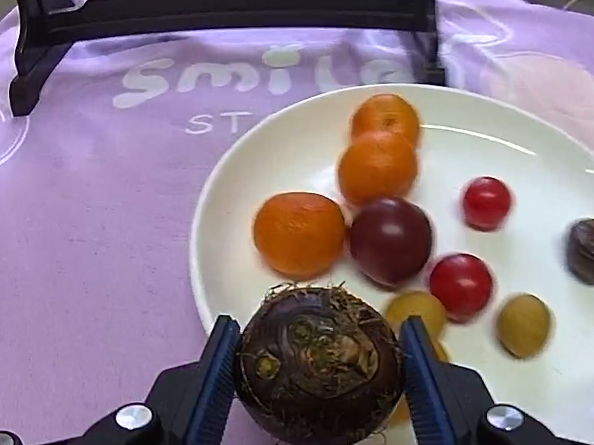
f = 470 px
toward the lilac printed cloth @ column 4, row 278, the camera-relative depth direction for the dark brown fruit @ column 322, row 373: farther
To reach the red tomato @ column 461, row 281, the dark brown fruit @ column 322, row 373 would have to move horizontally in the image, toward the right.
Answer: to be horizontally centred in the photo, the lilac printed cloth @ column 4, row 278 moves right.
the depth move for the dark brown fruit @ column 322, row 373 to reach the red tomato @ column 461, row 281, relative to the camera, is farther
